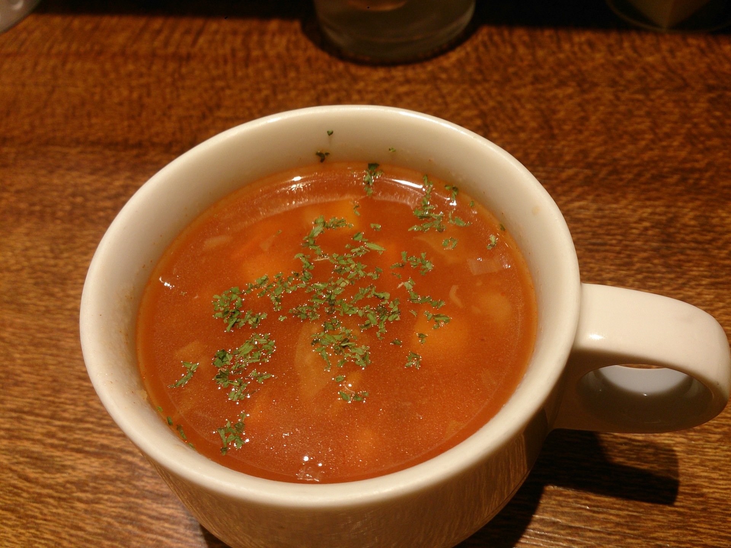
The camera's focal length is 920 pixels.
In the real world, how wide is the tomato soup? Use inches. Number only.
3.6
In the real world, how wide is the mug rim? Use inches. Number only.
3.6
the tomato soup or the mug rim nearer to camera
mug rim
